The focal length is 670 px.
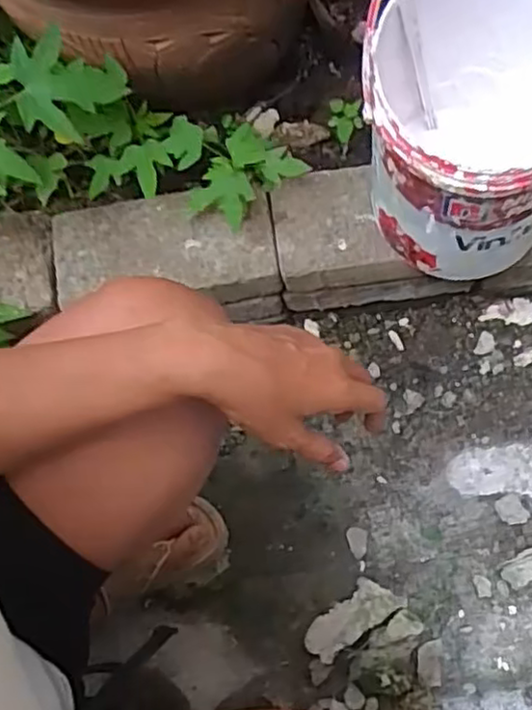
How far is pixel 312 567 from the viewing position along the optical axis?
0.706 metres

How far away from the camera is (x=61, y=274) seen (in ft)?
2.310

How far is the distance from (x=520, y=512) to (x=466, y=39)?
0.458 metres

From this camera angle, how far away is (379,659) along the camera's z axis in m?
0.625

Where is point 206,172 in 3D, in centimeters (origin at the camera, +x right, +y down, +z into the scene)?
(-4.7, -16.7, 68.2)

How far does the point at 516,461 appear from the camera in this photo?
2.315 ft

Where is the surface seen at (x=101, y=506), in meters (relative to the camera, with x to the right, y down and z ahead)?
(-0.096, 0.096, 0.429)

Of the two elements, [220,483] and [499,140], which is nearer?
[499,140]

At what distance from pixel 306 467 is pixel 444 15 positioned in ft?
1.505

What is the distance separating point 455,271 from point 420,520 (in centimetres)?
27.7

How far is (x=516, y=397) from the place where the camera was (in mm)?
727

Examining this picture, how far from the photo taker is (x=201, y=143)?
0.668 metres

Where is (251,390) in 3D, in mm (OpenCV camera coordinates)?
(-5, 23, 382)

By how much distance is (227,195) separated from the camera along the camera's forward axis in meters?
0.664

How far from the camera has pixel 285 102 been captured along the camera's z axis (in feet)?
2.675

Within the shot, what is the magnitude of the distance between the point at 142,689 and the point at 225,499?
0.208 metres

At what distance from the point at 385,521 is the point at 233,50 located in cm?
50.9

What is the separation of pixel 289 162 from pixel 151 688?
539mm

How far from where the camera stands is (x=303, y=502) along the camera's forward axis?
73.9 cm
